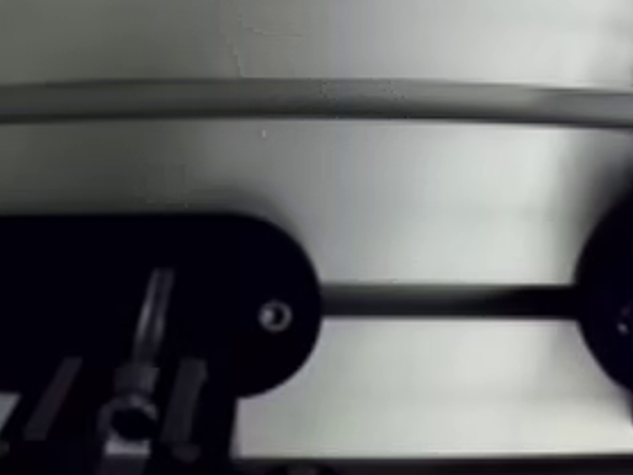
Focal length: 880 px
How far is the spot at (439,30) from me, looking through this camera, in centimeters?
Around 19.7 centimeters.

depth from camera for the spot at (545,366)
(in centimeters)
About 22.4 centimeters.

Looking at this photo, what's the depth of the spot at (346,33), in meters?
0.198 meters, roughly.

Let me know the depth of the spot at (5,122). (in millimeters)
That's 205 millimeters.

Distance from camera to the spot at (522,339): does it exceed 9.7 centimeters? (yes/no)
Yes

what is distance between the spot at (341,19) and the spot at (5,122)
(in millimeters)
approx 85 millimeters

